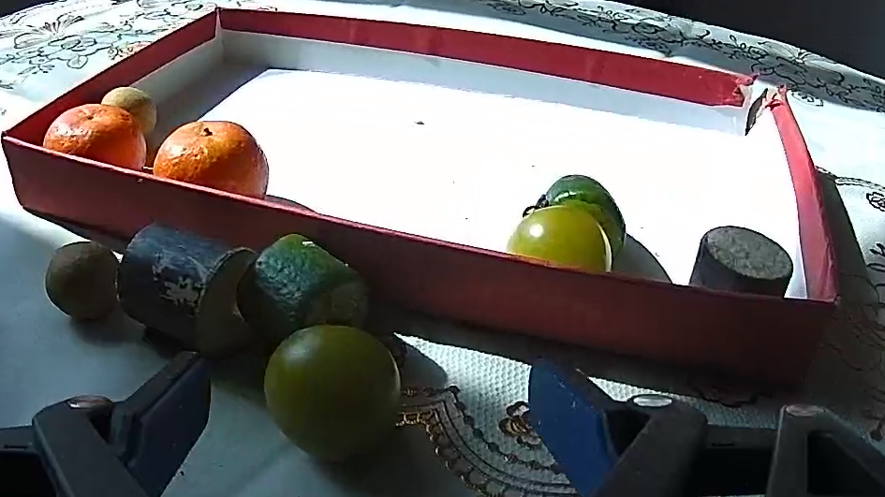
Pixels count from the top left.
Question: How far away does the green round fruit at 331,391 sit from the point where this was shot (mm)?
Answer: 165 mm.

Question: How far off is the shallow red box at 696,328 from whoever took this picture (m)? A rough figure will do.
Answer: 0.19 m.

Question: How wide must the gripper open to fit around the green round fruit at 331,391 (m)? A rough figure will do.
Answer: 0.03 m.

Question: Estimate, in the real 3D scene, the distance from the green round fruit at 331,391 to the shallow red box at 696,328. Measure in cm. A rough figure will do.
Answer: 11 cm.

